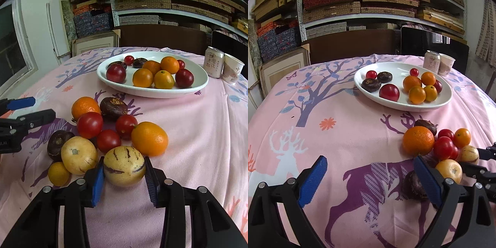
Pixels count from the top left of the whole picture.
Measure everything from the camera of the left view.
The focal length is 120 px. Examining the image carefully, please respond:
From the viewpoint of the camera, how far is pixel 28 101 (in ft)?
0.530

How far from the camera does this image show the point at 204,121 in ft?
0.498

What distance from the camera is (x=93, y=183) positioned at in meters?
0.074

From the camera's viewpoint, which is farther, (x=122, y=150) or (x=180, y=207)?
(x=122, y=150)

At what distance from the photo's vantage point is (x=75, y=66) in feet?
1.298

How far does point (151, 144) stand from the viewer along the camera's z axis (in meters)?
0.110

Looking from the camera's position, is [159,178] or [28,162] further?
[28,162]

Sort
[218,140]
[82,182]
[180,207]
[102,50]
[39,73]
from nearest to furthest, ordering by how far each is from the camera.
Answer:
[180,207] → [82,182] → [218,140] → [102,50] → [39,73]

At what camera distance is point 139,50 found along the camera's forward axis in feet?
1.405

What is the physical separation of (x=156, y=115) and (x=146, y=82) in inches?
2.51

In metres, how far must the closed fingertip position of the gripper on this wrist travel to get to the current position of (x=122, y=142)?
0.025

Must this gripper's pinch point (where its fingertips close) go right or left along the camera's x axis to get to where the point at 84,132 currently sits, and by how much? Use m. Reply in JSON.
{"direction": "left", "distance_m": 0.044}

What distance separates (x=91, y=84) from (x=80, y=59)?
1.099ft

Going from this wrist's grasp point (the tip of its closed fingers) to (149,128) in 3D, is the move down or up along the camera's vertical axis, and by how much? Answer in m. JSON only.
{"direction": "up", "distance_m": 0.039}

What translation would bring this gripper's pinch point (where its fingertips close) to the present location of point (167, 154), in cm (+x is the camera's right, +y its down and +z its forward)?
(4.8, -0.8, 0.0)

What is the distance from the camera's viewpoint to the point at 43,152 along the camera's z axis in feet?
0.487

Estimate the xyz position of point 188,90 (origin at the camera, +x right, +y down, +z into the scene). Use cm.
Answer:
(9.7, -5.2, 15.2)

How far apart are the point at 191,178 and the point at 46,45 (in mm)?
1551

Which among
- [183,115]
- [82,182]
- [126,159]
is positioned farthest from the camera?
[183,115]

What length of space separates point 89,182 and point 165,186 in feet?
0.176

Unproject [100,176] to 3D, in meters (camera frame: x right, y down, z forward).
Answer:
(-0.019, 0.042, 0.086)

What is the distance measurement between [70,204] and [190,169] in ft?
0.399

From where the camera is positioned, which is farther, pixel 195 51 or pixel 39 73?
pixel 39 73

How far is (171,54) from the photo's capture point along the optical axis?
0.296 m

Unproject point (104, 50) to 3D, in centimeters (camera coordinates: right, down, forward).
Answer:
(-9.5, -35.8, 48.9)

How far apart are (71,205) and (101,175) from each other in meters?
0.041

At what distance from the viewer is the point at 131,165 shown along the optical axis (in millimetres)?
91
